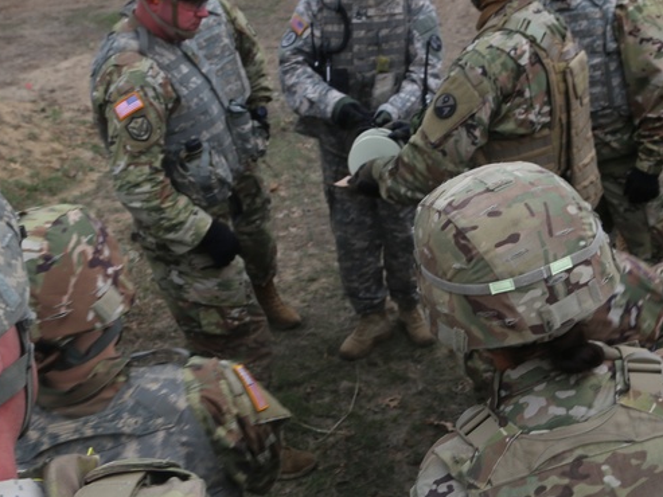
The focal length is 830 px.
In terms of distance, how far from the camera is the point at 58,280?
2.18m

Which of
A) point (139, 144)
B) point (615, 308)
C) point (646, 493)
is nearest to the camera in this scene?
point (646, 493)

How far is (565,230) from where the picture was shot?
1.75m

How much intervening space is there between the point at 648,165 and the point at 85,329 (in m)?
2.98

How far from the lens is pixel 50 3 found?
52.9 feet

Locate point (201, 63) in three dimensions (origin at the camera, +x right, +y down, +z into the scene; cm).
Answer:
(-66, -93, 417)

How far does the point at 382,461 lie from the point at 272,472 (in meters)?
1.59

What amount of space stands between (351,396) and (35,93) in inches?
293

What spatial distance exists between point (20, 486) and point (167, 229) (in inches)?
109

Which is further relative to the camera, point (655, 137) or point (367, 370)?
point (367, 370)

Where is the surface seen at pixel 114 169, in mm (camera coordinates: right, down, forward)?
(-1000, -367, 3859)

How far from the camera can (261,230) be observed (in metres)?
4.94

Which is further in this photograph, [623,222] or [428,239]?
[623,222]

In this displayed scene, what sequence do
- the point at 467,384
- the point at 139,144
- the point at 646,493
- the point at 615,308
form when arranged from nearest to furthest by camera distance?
the point at 646,493 < the point at 615,308 < the point at 139,144 < the point at 467,384

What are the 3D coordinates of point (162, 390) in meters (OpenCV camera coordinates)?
(-0.47, 0.39, 2.36)

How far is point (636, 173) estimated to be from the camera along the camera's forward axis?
13.6ft

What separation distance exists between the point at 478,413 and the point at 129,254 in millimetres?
5084

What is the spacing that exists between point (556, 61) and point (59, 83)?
8632 mm

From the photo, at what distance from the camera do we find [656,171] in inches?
163

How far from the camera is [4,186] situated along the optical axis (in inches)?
306

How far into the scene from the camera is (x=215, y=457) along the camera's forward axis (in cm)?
240

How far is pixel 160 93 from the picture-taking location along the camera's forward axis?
3.90 meters

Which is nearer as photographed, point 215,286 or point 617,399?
point 617,399
